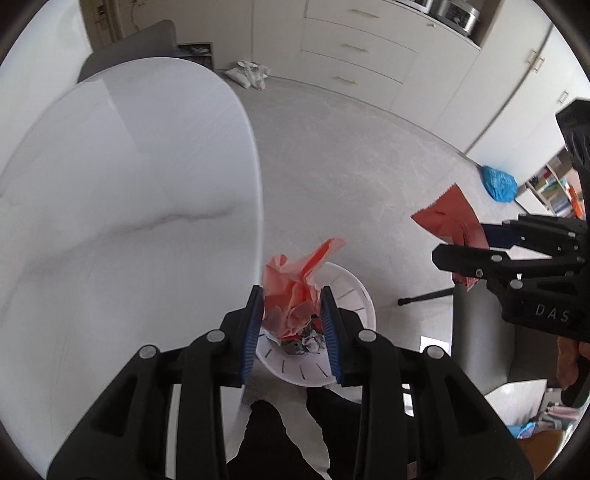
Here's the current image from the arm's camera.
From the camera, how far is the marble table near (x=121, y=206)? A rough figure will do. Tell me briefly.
I'd estimate 23 cm.
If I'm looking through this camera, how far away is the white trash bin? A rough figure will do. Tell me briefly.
The depth is 47 cm.
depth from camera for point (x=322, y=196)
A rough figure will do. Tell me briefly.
Around 116 cm.
